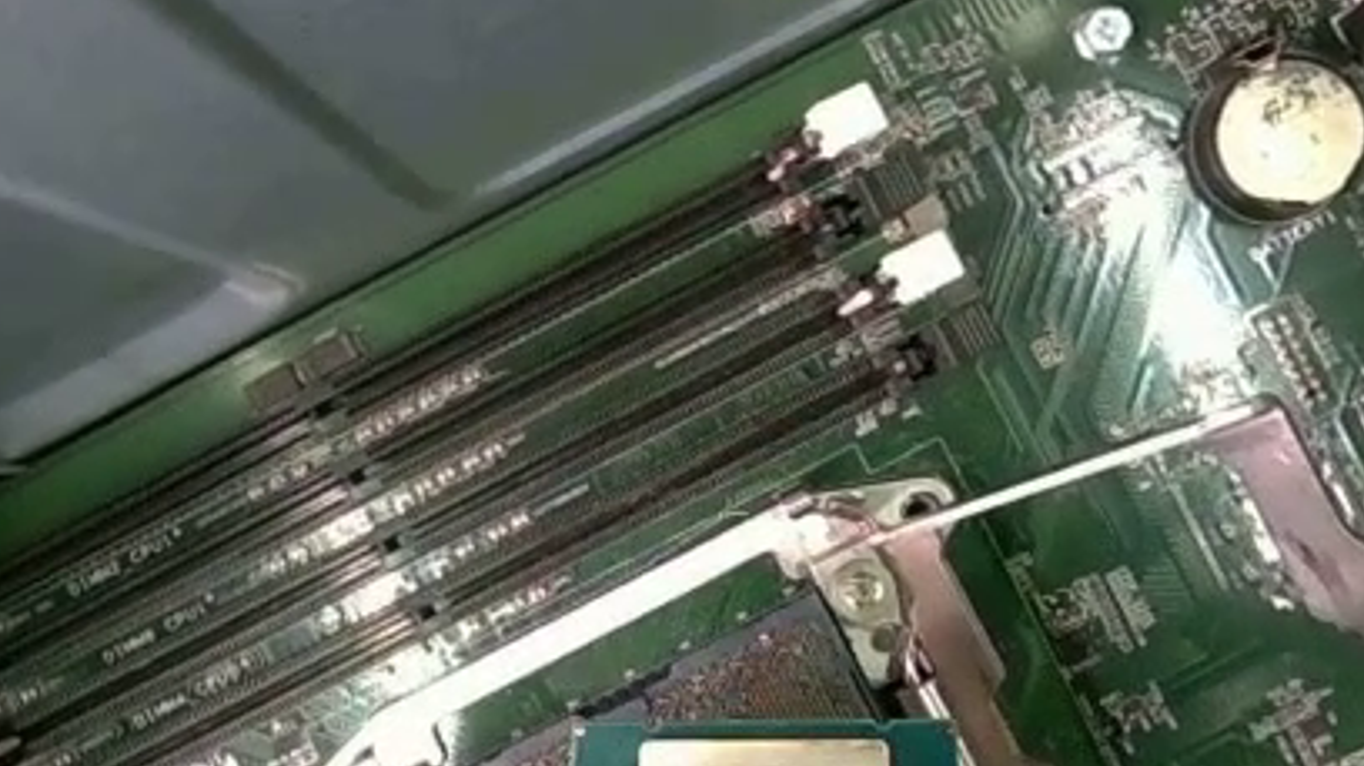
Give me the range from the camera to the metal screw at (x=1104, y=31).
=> 7.1in.
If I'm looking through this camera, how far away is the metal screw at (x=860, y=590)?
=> 6.9in.
